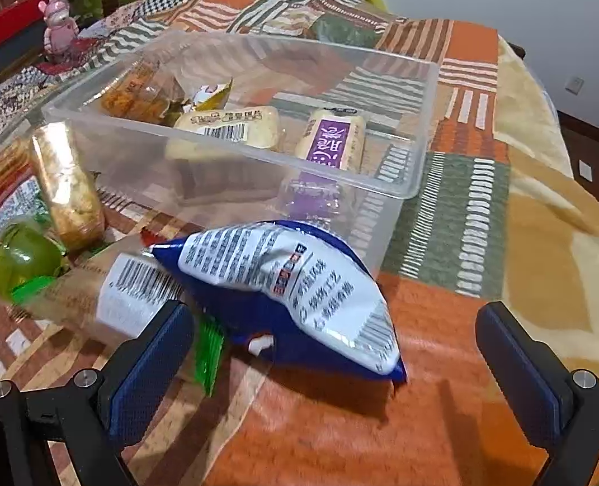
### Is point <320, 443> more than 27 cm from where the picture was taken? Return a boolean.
false

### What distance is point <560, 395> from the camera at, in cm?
5.6

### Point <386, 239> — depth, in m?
0.158

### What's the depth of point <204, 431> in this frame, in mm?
131

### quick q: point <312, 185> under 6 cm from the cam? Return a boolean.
false

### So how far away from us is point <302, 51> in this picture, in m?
0.250

